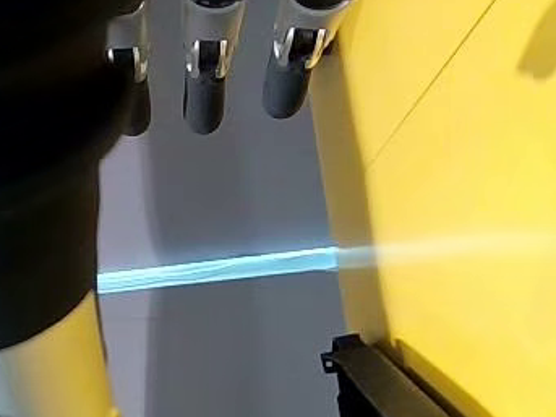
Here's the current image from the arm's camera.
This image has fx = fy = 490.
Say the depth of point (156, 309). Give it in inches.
35.7
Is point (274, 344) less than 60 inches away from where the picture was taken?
Yes.
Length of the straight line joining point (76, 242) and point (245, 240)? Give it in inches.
34.5
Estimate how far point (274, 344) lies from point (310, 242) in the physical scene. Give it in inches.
7.7
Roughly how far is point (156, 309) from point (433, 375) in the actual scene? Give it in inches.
24.7
